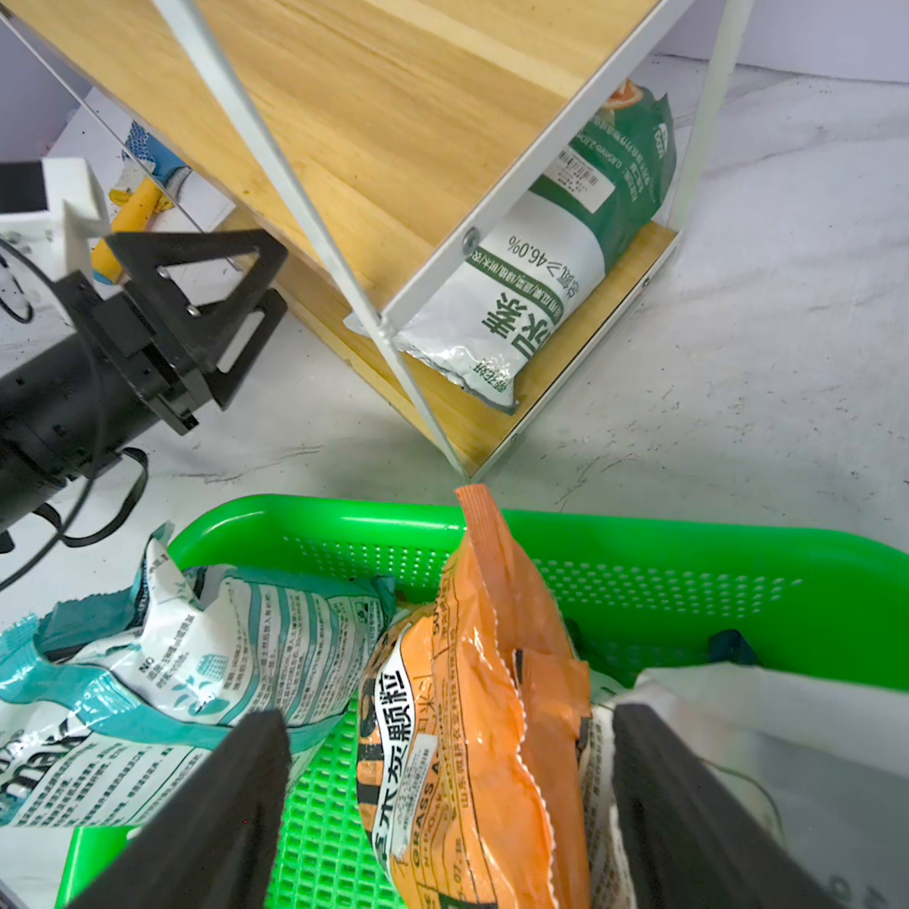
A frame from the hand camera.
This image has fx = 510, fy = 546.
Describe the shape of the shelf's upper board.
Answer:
The upper board is a flat panel with straight edges.
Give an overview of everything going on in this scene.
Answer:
A gripper is positioned over a bright green perforated basket holding several plastic packages, including an orange one and a teal and white one. Behind it is a wooden shelf with a white metal frame, with a green and white bag on its lower level. Part of a black robotic arm or gripper reaches in from the left.
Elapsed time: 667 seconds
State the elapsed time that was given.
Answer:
667 seconds
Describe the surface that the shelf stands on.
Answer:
The shelf stands on a pale, whitish surface with grey marble-like veining.
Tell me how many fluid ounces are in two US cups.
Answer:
Two US cups contain 16 US fluid ounces.
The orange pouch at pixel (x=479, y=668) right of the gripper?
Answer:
yes
